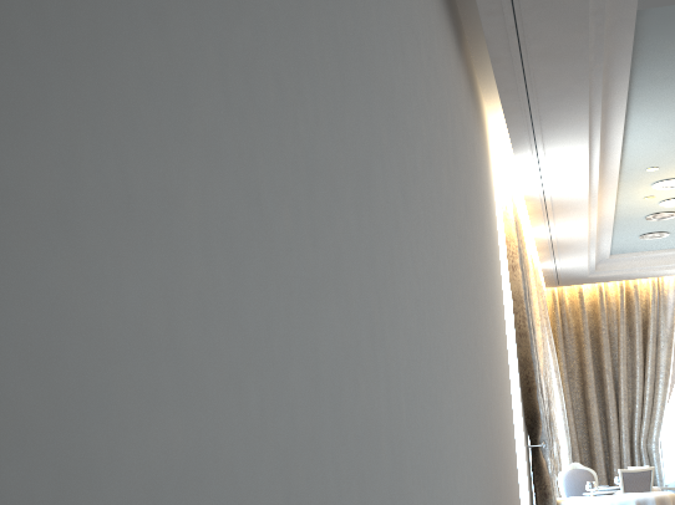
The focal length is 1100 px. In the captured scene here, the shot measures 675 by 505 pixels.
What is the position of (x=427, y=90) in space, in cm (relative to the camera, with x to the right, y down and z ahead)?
(46, -82, 567)

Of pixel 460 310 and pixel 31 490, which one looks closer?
pixel 31 490

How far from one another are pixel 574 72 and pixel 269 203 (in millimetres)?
6095

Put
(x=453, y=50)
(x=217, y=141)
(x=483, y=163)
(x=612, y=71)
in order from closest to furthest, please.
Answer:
(x=217, y=141), (x=453, y=50), (x=612, y=71), (x=483, y=163)

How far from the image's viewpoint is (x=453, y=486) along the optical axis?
510 cm

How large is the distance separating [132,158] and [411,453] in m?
2.52

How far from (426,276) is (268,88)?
2.47 meters

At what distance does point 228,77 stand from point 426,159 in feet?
10.4

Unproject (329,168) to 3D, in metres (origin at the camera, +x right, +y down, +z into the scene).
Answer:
(-0.02, -0.23, 3.08)

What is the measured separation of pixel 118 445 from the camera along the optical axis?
1514 millimetres

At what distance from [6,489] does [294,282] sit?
54.5 inches

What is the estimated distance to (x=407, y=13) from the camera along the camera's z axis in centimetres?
518

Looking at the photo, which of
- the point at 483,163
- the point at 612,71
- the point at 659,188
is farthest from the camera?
the point at 659,188

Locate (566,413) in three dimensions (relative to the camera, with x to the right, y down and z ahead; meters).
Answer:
(3.37, 2.37, 16.02)

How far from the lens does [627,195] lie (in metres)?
13.0

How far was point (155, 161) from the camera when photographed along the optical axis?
5.83 feet

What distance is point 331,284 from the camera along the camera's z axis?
2.96 m

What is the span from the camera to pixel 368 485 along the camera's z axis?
314 centimetres

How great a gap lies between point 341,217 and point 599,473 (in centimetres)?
1481

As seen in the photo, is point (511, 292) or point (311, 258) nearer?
point (311, 258)

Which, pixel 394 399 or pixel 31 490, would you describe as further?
pixel 394 399

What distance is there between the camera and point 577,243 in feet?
46.9

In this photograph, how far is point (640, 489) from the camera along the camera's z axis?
13125 millimetres
